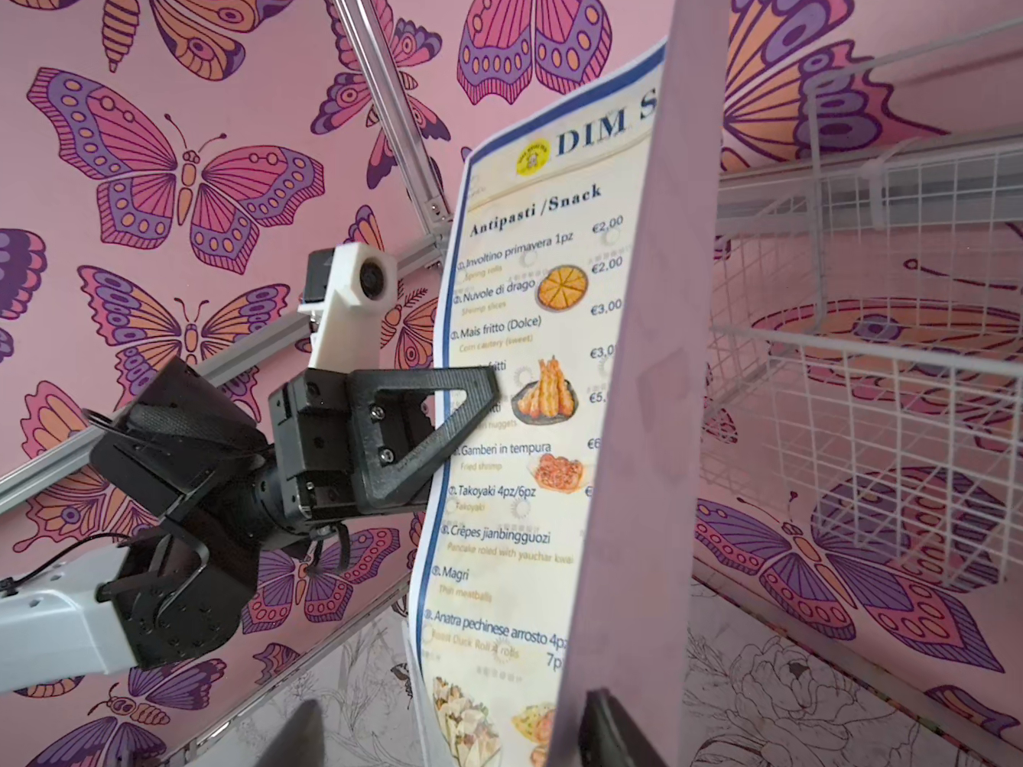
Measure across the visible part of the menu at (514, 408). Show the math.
Physical size: about 28.9 cm
Edges: (456, 766), (565, 98)
Size in the image = sqrt((565 - 456)^2 + (766 - 98)^2) = 677 px
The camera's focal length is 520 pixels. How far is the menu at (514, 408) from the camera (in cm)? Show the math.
Distance from the camera = focal length * physical size / size in the image = 520 * 28.9 / 677 = 22.2 cm
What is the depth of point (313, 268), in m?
0.300
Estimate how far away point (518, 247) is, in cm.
22.8
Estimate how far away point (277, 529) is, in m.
0.304
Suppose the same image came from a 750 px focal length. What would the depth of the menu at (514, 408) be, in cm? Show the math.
Distance from the camera = focal length * physical size / size in the image = 750 * 28.9 / 677 = 32.0 cm
